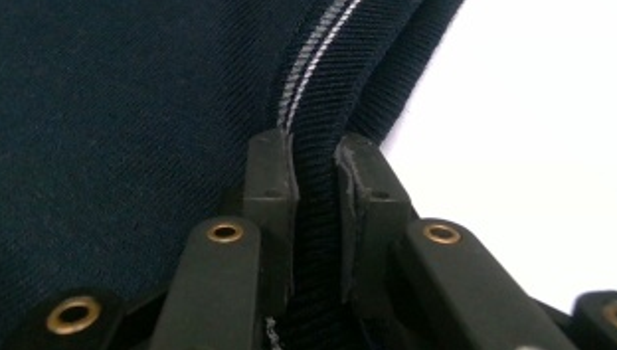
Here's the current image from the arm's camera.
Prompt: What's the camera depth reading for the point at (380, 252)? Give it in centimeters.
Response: 8.3 cm.

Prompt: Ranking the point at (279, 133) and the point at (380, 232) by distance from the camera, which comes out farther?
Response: The point at (279, 133).

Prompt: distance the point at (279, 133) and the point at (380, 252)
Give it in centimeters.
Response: 4.1 cm.

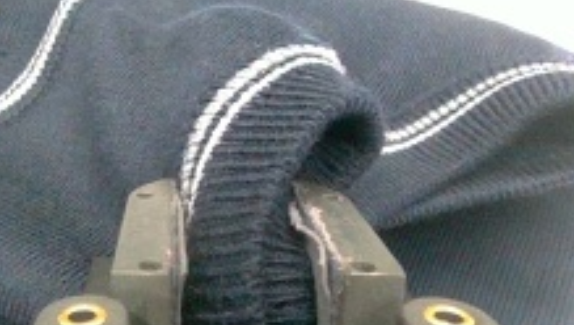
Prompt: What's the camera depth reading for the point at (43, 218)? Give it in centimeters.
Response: 14.5 cm.

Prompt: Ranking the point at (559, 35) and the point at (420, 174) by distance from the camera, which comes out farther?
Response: The point at (559, 35).

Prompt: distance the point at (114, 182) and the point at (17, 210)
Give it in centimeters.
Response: 2.8 cm.

